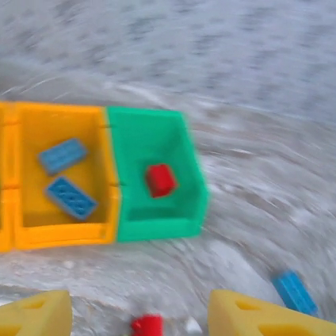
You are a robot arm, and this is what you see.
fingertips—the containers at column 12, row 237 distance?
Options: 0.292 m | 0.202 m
0.292 m

